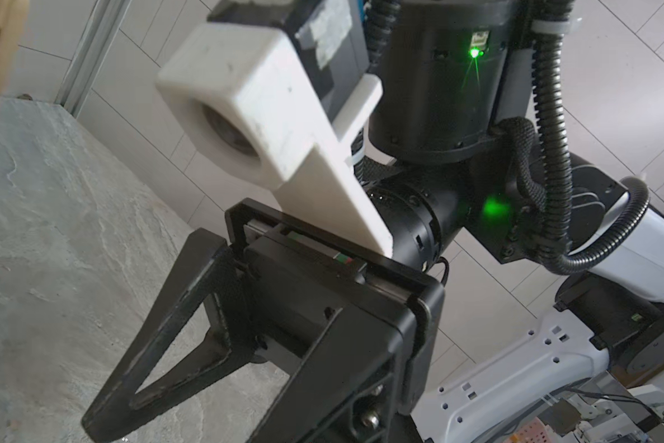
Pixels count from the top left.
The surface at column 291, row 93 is 33 centimeters above the work surface.
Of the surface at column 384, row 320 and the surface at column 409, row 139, the surface at column 384, row 320 is lower.
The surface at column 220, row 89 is 32 centimeters above the work surface.
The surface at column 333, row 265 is 29 centimeters above the work surface.
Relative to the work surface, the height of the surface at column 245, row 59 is 32 centimeters.
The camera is 33 centimeters above the work surface.
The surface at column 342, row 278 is 29 centimeters above the work surface.
